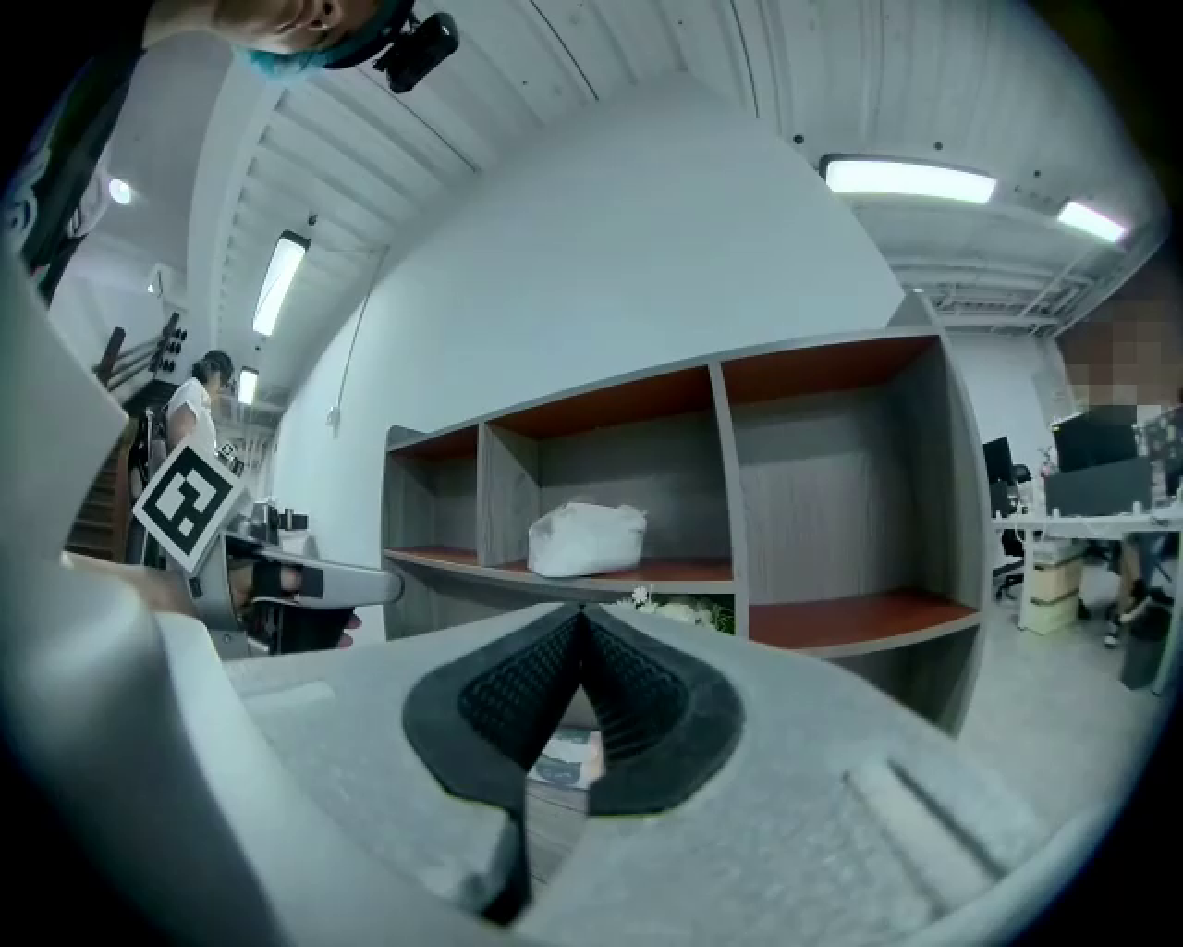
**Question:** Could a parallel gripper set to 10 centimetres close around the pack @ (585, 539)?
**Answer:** yes

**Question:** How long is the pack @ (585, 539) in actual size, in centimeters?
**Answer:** 13 centimetres

